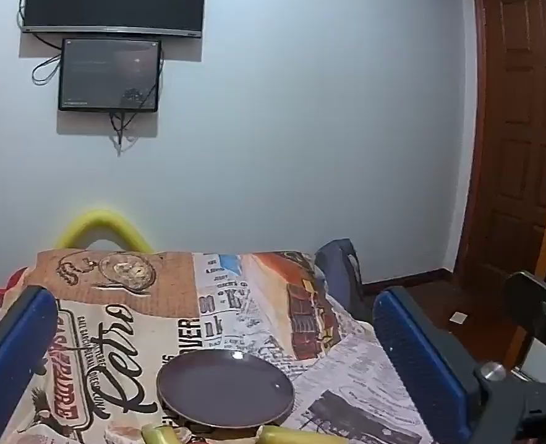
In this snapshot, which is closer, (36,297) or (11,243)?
(36,297)

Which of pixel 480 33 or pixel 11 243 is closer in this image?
pixel 11 243

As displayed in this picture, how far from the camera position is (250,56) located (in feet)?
4.989

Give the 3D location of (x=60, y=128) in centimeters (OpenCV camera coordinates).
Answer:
(-82.4, -35.7, 129.1)

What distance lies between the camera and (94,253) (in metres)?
0.800

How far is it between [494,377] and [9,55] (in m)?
1.640

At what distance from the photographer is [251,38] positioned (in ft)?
4.921

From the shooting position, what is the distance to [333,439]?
0.411 metres

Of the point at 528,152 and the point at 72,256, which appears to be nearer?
the point at 72,256

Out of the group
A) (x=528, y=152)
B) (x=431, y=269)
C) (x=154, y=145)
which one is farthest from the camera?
(x=431, y=269)

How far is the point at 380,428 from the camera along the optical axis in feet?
1.510

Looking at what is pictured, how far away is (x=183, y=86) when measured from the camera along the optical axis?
4.743 ft

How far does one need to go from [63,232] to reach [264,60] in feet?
3.713

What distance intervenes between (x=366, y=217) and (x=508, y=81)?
1.180m

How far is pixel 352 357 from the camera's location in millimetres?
629

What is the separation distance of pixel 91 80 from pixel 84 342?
3.450ft

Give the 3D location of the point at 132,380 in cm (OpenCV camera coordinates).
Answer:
(-19.9, 24.1, 50.3)

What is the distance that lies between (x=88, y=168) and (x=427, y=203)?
186.4 cm

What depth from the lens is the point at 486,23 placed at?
6.032 ft

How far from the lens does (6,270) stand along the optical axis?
4.363 feet

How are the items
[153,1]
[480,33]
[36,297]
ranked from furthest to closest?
[480,33] → [153,1] → [36,297]

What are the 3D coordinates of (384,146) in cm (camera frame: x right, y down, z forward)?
(59.6, -38.2, 193.2)

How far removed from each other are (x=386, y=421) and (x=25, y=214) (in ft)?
4.806
